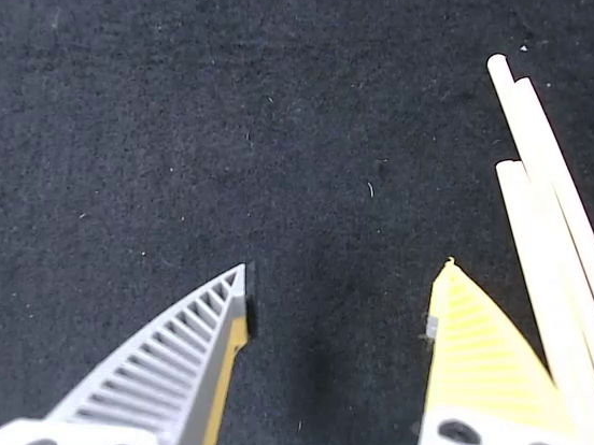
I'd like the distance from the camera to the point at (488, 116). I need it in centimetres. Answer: About 16.4 cm.
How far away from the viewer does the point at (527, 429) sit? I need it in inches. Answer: Roughly 3.0 in.
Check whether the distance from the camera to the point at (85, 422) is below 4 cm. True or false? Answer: False.
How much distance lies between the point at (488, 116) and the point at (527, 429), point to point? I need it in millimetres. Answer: Just about 115 mm.
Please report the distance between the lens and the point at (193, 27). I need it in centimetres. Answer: It's roughly 18.3 cm from the lens.
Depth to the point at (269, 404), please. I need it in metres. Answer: Maybe 0.145 m.
